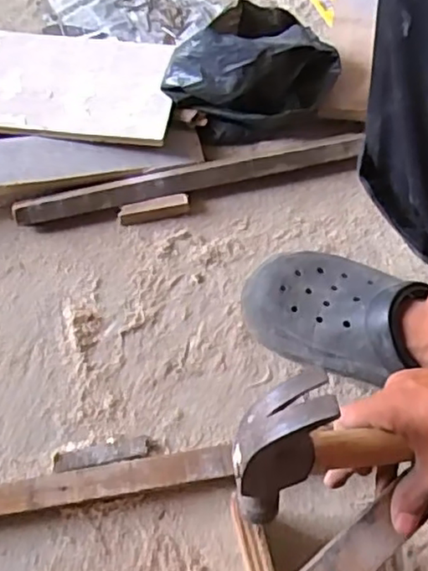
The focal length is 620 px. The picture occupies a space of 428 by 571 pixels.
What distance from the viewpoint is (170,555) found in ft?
1.838

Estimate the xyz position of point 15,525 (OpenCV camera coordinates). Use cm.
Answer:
(-18.0, 21.8, 57.3)

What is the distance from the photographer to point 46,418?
61.7 centimetres

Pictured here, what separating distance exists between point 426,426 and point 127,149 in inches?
18.16

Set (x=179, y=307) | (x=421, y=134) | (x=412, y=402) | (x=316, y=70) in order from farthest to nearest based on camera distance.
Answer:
(x=316, y=70) > (x=179, y=307) > (x=421, y=134) > (x=412, y=402)

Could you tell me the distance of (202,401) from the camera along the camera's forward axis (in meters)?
0.626

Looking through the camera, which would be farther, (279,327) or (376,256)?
(376,256)

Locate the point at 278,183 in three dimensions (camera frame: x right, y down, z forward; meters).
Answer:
(0.076, -0.120, 0.727)

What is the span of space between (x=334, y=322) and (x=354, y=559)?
0.762 ft

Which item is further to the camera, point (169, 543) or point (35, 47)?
point (35, 47)

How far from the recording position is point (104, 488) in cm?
56.7

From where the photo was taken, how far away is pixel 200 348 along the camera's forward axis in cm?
64.8

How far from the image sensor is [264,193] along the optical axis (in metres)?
0.722

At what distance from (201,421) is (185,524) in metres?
0.096

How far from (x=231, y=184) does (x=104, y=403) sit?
0.920 ft

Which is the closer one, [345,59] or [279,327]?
[279,327]

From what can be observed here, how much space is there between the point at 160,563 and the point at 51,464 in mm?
138

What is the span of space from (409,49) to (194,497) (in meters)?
0.424

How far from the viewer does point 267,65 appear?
25.93 inches

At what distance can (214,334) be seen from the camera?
0.654 metres

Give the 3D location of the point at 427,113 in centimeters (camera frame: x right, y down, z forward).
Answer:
(15.0, -12.0, 43.1)

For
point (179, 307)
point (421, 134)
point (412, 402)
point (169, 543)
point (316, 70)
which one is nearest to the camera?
point (412, 402)

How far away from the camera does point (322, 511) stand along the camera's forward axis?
59.1 centimetres
